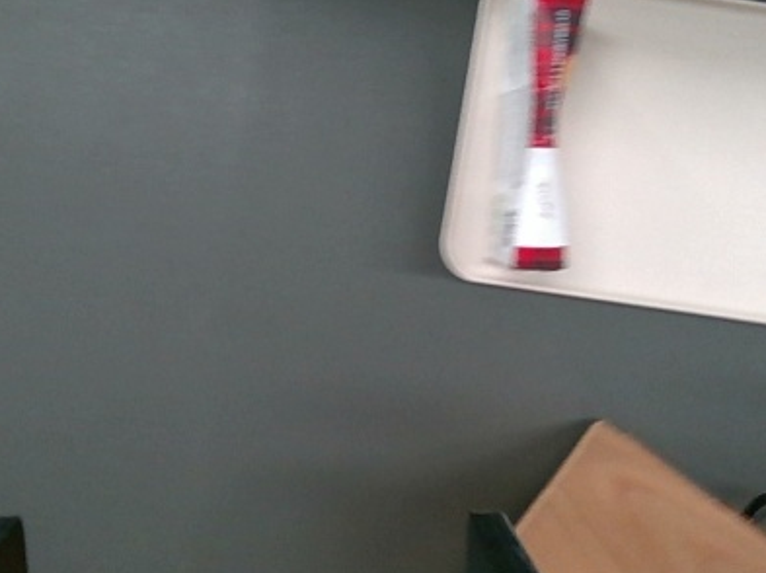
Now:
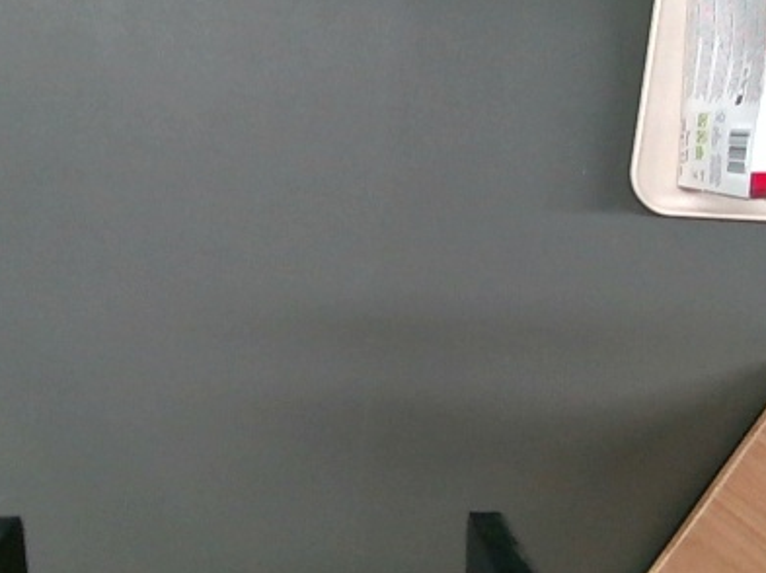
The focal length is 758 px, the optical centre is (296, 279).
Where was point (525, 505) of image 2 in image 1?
[341, 535]
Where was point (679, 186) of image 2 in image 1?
[483, 257]
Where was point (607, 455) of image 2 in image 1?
[417, 495]
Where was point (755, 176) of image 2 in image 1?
[518, 249]
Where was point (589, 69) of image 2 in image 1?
[410, 149]
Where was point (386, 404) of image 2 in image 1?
[220, 429]
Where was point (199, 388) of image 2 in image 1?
[54, 399]
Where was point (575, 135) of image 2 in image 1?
[396, 204]
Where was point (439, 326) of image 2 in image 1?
[270, 362]
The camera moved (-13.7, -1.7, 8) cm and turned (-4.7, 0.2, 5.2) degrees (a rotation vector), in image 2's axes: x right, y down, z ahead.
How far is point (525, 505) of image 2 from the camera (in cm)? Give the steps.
Same point in image 1: (341, 535)
Lens distortion: small
Corrected for the turn = (341, 535) rotated by (4.7, -0.2, -5.2) degrees = (357, 463)
Shift in x = 357 − 525 = -168 px
Pixels from centre = 357 − 296 = 61 px
Depth = (focal length × move right − pixels from centre × move ahead) ÷ shift = (758 × (-13.7) − 61 × 8) ÷ (-168) = (-10384.6 − 488) ÷ (-168) = -10872.6 ÷ (-168) = 64.7 cm
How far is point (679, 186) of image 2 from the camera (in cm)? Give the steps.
Same point in image 1: (483, 257)
Lens distortion: small
Corrected for the turn = (483, 257) rotated by (4.7, -0.2, -5.2) degrees = (476, 178)
Shift in x = 476 − 679 = -203 px
Pixels from centre = 476 − 296 = 180 px
Depth = (focal length × move right − pixels from centre × move ahead) ÷ shift = (758 × (-13.7) − 180 × 8) ÷ (-203) = (-10384.6 − 1440) ÷ (-203) = -11824.6 ÷ (-203) = 58.2 cm
